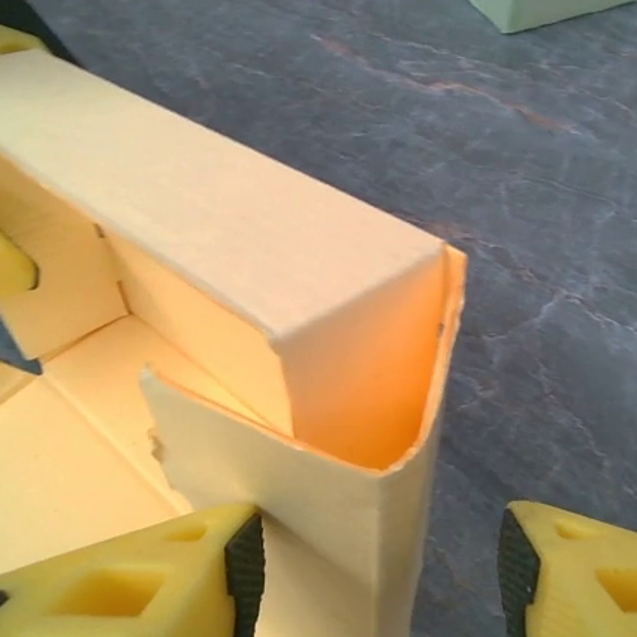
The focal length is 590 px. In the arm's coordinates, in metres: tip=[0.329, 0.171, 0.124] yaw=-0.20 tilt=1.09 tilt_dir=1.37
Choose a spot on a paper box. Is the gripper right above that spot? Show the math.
Paper box: pixel (219, 286)
Going straight down, the gripper lands at: (382, 530)
Error right in the picture ≈ -0.024 m
Error up in the picture ≈ 0.028 m
Picture right, in the arm's axes = (cos(yaw), sin(yaw)) = (cos(-0.20), sin(-0.20)) = (0.980, -0.199)
Picture up, in the arm's axes = (-sin(yaw), cos(yaw)) = (0.199, 0.980)
Move = error right · picture right + error up · picture up = -0.024 · (0.980, -0.199) + 0.028 · (0.199, 0.980) = (-0.018, 0.032) m
New position = tip + move = (0.329, 0.171) + (-0.018, 0.032) = (0.311, 0.203) m
Distance to move = √((-0.018)² + 0.032²) = 0.037 m
Lined up (within 0.02 m)? 0.037 ≥ 0.02, so no
